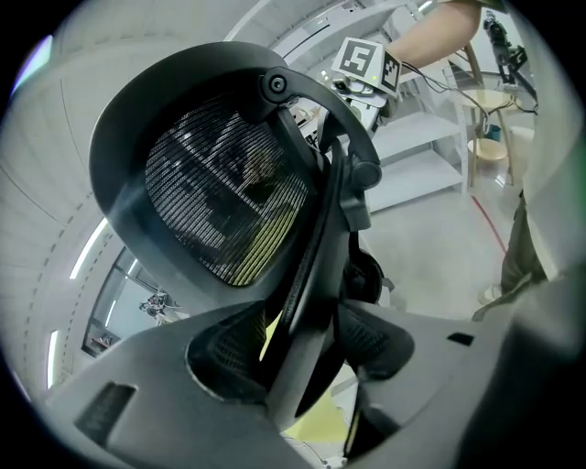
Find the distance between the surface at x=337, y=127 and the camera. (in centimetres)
~22.6 cm.
